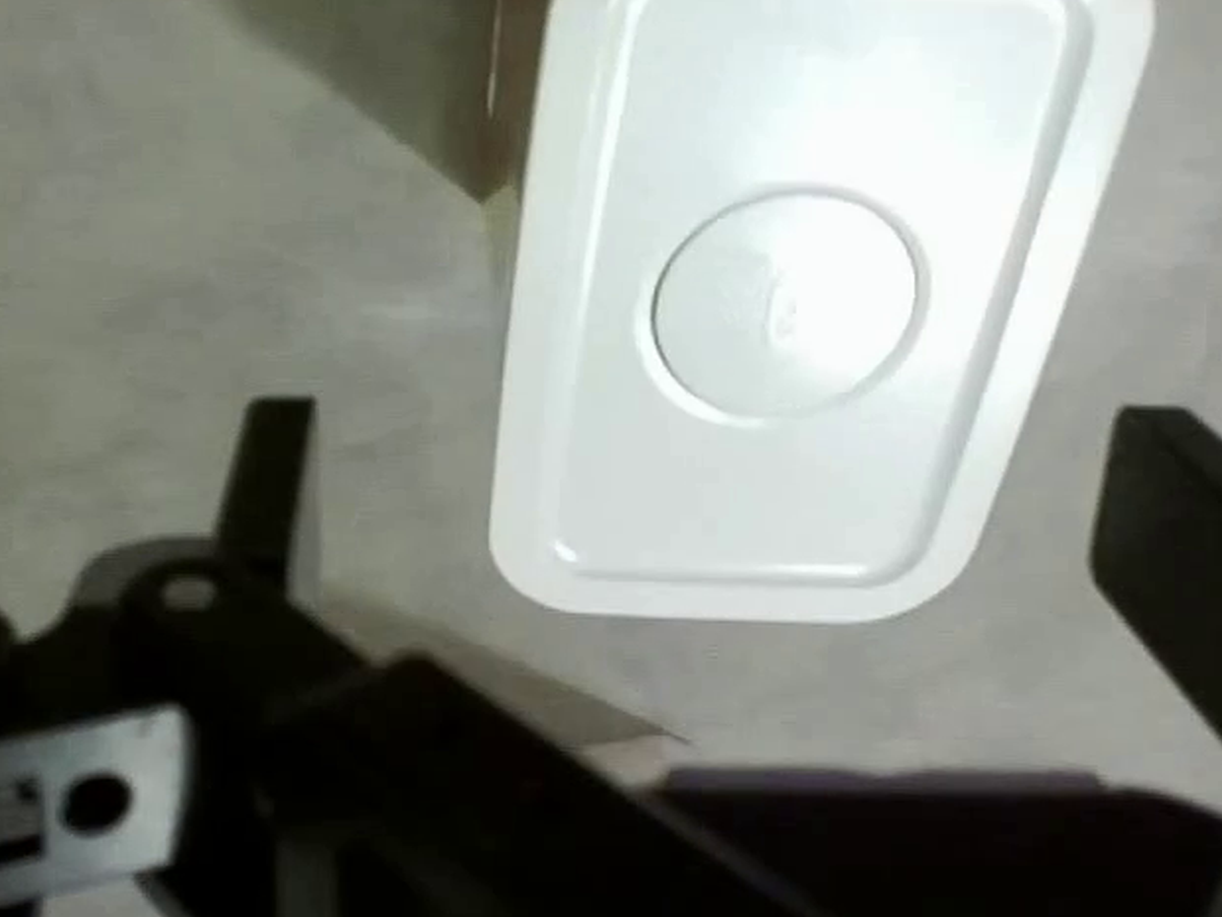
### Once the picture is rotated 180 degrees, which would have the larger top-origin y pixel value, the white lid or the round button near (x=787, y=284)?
the white lid

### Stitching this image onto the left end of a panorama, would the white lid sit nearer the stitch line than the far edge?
yes

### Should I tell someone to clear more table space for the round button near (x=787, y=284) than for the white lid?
no

